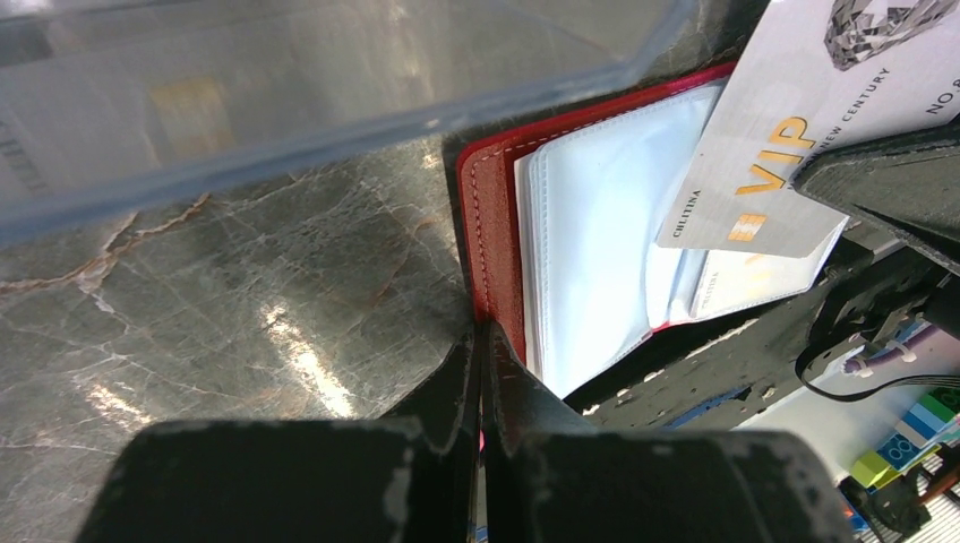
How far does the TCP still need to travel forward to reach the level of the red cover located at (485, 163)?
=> 0.4 in
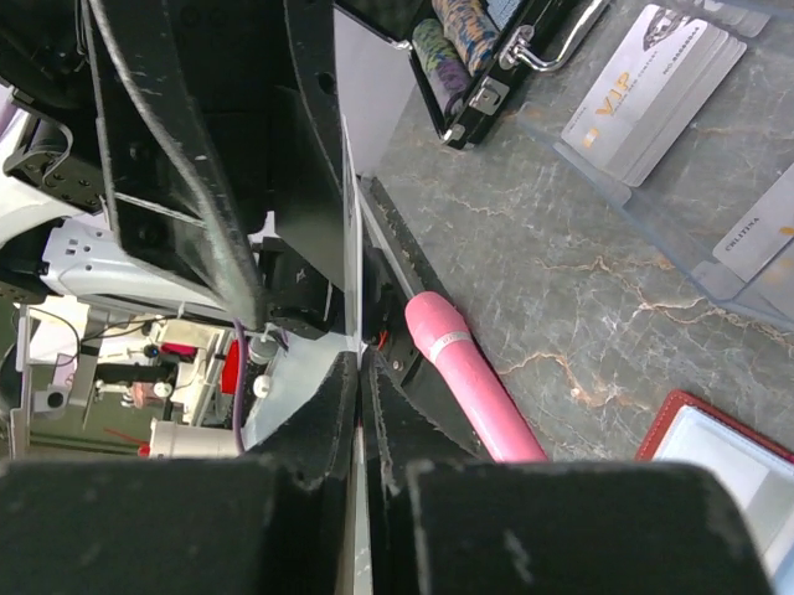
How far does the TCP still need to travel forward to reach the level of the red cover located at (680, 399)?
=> 1.8 in
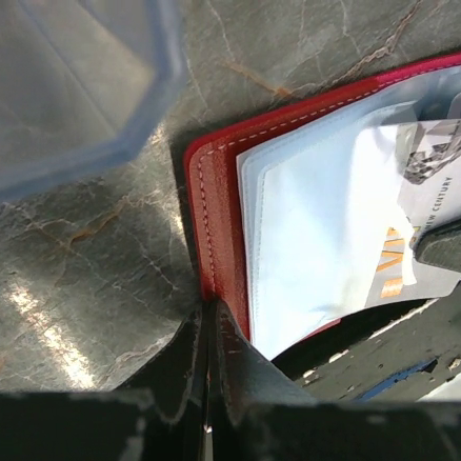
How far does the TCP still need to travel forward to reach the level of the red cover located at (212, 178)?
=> 0.4 in
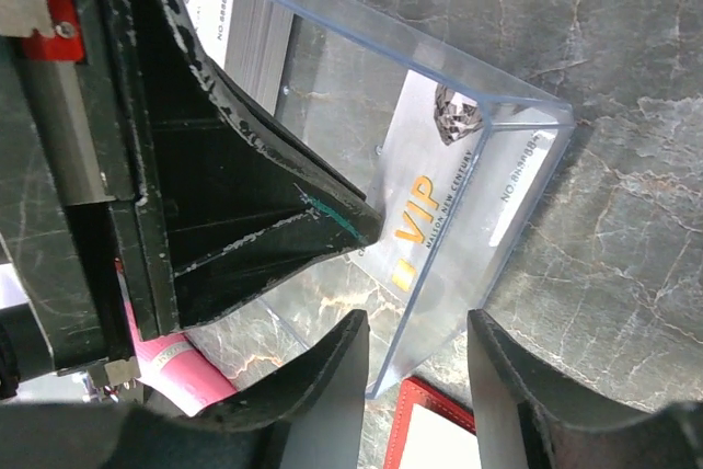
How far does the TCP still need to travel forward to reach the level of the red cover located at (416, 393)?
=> 0.3 in
